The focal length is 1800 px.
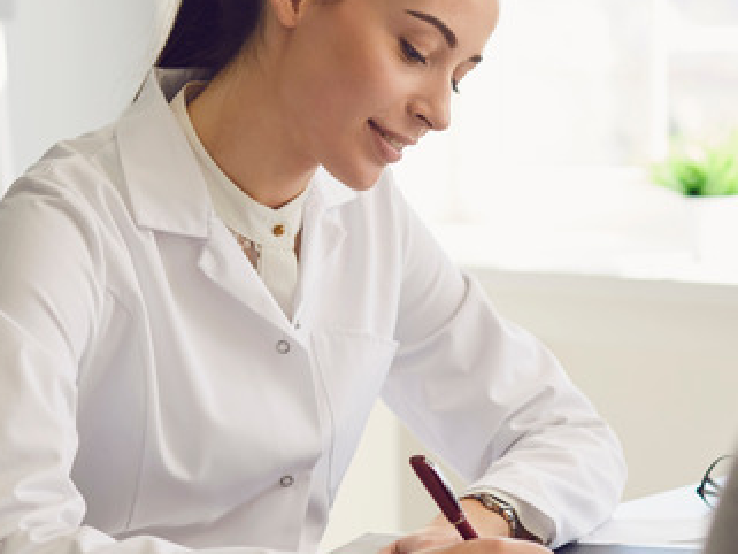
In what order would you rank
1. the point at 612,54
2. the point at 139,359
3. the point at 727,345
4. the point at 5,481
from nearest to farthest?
the point at 5,481, the point at 139,359, the point at 727,345, the point at 612,54

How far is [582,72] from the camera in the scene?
3.23 metres

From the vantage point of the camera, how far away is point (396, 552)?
1.52 metres

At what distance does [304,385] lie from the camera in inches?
67.5

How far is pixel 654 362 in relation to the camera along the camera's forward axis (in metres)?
2.79

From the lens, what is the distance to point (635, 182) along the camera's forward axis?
3175 millimetres

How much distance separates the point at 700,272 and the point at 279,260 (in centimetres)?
116

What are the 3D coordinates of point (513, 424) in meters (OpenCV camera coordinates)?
(0.15, 0.15, 1.87)

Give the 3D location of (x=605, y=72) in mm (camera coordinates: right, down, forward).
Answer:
(424, -367, 3200)

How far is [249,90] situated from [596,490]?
50 cm

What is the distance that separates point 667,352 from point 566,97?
66cm

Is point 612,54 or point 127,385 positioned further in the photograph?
point 612,54

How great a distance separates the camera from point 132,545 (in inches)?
54.1

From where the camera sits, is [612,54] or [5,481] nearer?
[5,481]

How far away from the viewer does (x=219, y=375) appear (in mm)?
1685

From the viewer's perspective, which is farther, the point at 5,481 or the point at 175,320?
the point at 175,320

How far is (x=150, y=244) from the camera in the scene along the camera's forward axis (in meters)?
1.66

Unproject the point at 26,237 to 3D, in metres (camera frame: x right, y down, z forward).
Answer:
(-0.29, -0.03, 1.54)

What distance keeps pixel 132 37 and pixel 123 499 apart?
170 centimetres

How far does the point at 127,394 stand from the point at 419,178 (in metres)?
1.67

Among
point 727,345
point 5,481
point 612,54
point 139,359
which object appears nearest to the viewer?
point 5,481

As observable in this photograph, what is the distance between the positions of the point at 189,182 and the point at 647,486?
1.35 metres

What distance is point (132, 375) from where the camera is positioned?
1653 millimetres
